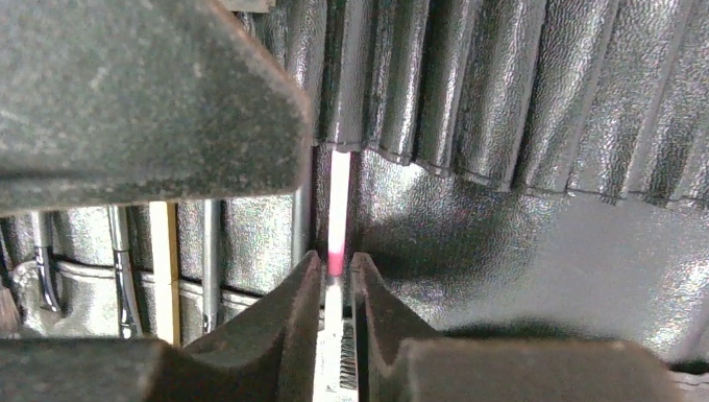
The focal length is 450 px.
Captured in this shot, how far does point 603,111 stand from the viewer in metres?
0.112

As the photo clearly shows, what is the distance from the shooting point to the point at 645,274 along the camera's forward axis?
0.431 feet

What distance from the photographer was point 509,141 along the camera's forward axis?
4.59 inches

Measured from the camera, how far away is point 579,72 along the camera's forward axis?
0.355ft

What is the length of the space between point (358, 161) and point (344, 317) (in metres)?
0.057

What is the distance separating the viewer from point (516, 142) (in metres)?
0.116

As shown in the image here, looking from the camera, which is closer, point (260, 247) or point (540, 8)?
point (540, 8)

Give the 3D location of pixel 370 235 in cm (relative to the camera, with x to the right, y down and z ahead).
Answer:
(0.5, 1.1, 14.5)

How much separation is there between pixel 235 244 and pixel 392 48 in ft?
0.283

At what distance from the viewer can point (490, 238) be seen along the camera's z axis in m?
0.135

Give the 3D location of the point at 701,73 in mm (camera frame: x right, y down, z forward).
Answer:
(83, -31, 106)

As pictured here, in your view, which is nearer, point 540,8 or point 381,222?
point 540,8

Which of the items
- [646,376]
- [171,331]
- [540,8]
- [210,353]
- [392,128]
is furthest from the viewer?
[171,331]

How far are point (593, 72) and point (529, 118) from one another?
18mm

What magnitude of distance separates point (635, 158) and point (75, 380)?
0.126m

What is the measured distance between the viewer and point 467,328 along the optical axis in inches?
5.89

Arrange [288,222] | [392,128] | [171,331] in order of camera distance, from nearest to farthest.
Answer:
[392,128] < [288,222] < [171,331]

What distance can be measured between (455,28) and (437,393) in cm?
10.0

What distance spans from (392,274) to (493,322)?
0.121 ft

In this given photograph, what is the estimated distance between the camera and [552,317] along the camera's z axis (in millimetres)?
143

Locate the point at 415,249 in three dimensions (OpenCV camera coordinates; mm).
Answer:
(20, 15, 143)

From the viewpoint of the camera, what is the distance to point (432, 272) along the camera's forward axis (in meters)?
0.145

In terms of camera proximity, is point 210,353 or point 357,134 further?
point 357,134
